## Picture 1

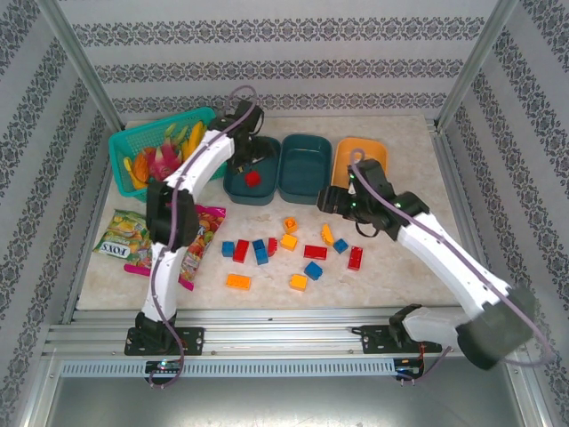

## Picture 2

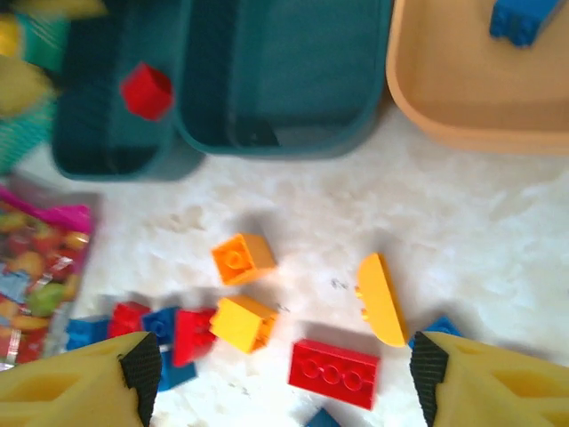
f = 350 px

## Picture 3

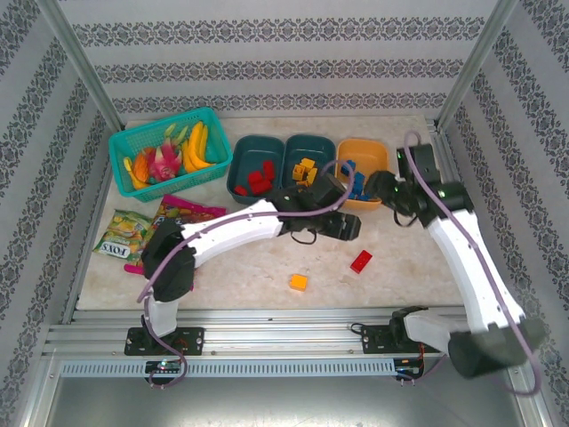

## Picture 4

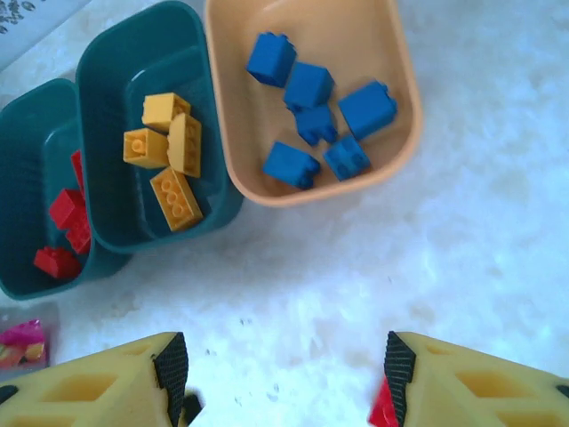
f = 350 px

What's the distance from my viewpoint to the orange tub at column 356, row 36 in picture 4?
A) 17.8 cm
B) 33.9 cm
B
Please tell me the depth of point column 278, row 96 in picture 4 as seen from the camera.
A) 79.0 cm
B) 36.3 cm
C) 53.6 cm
B
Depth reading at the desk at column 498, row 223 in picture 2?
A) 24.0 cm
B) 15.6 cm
A
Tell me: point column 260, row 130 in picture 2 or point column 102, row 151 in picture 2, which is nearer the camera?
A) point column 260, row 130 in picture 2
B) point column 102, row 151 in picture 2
A
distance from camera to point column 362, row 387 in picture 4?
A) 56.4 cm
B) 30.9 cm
B
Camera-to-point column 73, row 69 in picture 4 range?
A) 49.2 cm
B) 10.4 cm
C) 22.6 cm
A
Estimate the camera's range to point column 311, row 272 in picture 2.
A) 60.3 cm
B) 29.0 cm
B
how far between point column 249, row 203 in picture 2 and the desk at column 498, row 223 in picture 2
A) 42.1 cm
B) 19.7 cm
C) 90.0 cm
B
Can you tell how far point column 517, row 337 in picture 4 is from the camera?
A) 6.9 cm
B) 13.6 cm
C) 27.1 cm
C
